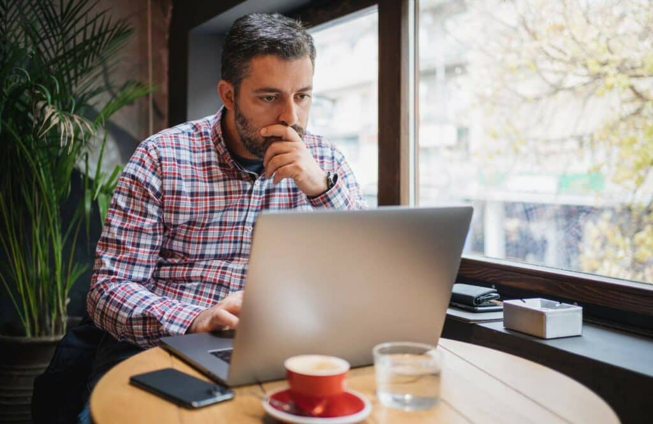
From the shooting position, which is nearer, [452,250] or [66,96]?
[452,250]

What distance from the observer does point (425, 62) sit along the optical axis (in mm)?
2393

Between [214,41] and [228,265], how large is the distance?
81.3 inches

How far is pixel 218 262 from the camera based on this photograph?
1.69 meters

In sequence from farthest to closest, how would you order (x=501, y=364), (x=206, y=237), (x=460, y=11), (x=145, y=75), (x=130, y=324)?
(x=145, y=75) → (x=460, y=11) → (x=206, y=237) → (x=130, y=324) → (x=501, y=364)

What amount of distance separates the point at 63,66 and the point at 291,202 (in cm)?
161

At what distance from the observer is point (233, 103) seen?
175 centimetres

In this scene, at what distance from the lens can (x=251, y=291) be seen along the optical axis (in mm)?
816

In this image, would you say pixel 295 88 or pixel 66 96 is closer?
pixel 295 88

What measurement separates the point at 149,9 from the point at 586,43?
2.49 metres

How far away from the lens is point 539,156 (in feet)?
6.75

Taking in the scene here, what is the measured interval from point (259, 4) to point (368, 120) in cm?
76

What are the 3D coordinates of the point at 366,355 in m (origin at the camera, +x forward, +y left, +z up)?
(1.00, -0.07, -0.23)

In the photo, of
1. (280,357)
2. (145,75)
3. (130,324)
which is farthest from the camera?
(145,75)

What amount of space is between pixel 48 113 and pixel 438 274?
197cm

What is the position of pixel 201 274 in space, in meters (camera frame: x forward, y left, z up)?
(1.67, 0.34, -0.17)

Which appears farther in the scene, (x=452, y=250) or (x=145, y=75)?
(x=145, y=75)

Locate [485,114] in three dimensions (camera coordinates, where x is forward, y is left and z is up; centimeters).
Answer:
(227, -59, 36)

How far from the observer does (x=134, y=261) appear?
157cm

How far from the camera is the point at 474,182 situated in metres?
2.35

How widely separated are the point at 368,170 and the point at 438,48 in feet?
1.93

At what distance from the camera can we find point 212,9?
3.09 meters

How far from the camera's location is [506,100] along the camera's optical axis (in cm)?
218
